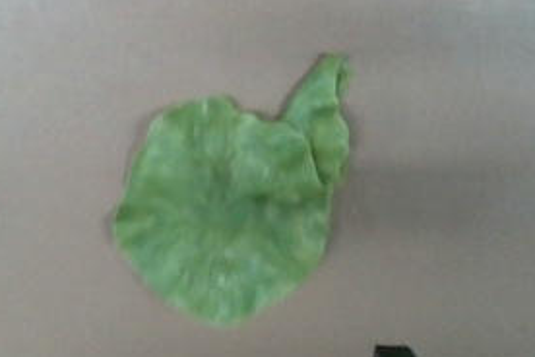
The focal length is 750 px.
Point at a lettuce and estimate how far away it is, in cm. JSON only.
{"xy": [229, 212], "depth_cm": 40.1}
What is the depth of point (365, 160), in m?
0.406
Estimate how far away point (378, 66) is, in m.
0.401
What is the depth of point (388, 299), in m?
0.415
